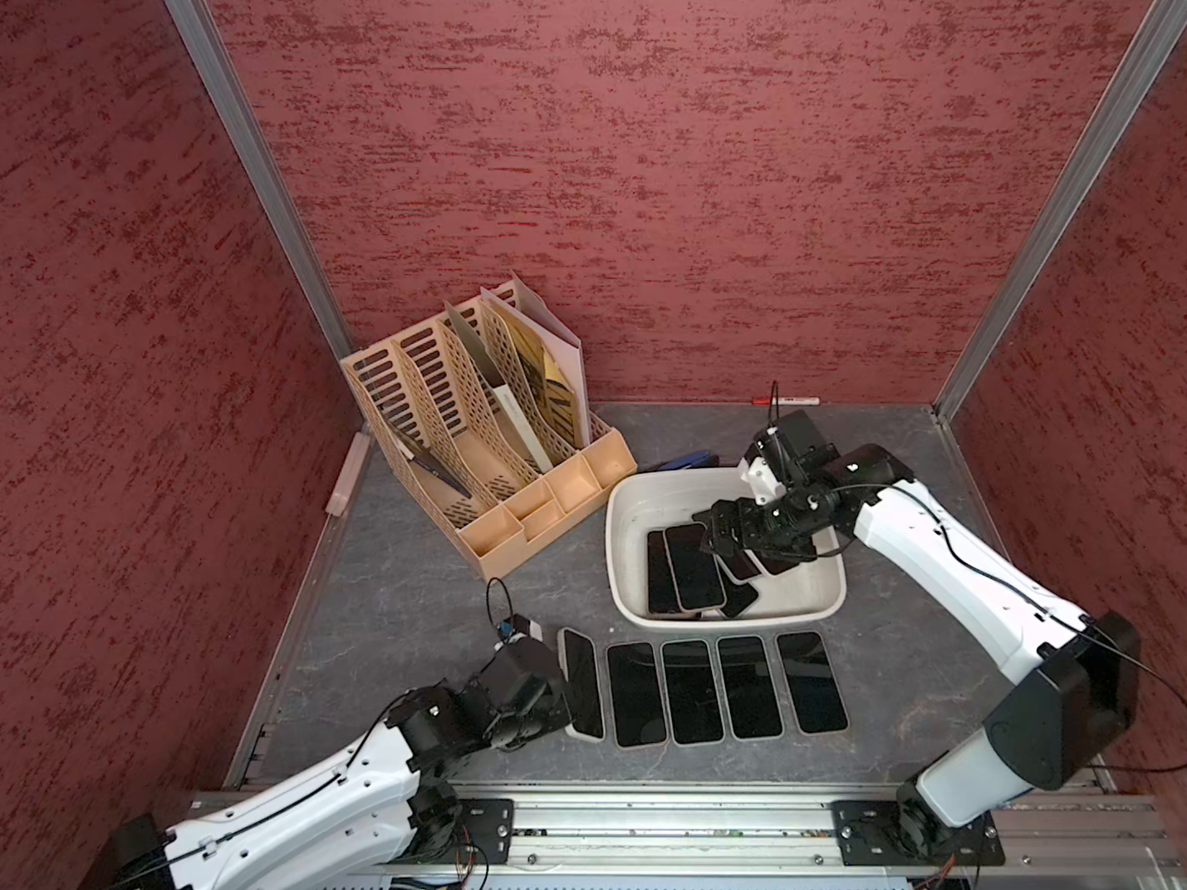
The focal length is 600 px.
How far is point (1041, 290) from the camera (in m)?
0.995
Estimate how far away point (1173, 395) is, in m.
0.752
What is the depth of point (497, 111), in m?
0.836
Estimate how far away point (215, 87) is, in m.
0.790
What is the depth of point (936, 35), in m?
0.765
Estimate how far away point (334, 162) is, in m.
0.891
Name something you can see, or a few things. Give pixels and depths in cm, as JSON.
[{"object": "blue pen", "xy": [702, 457], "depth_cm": 112.4}, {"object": "beige desk file organizer", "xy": [468, 398], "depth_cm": 107.4}, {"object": "gold patterned folder", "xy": [557, 376], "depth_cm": 92.7}, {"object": "black notebook in organizer", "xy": [424, 455], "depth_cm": 112.5}, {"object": "aluminium base rail", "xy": [565, 856], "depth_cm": 74.8}]
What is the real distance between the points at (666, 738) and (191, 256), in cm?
88.3
